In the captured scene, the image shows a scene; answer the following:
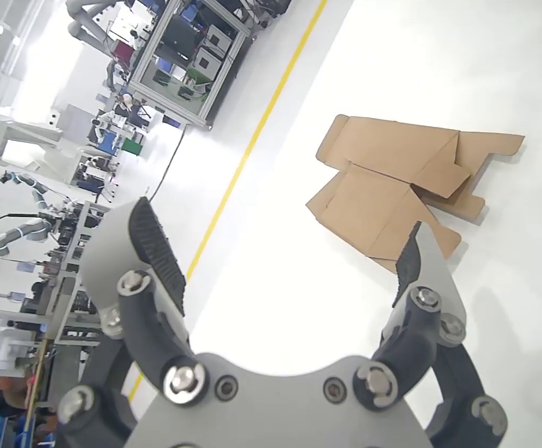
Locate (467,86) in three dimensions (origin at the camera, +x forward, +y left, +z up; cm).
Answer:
(24.5, -20.8, 14.5)

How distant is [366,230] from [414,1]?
35.1 centimetres

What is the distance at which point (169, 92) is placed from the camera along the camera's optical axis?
2648 mm

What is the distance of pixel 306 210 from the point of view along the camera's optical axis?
0.38m

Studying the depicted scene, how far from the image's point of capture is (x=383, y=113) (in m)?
0.32

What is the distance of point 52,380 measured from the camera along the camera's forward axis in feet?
9.86

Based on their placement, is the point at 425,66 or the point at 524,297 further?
the point at 425,66

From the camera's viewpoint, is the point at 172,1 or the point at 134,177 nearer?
the point at 172,1

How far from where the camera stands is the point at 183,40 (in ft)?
9.88

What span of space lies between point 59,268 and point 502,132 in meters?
4.39

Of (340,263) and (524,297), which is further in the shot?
(340,263)

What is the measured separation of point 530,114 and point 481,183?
0.236ft

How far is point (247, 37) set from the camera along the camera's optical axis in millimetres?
2697

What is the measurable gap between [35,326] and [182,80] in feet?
12.15

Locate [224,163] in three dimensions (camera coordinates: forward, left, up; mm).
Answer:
(2336, 420, 551)

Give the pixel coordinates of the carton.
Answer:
(401, 176)

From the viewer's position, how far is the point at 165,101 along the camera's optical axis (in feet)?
8.65

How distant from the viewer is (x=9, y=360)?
114.63 inches
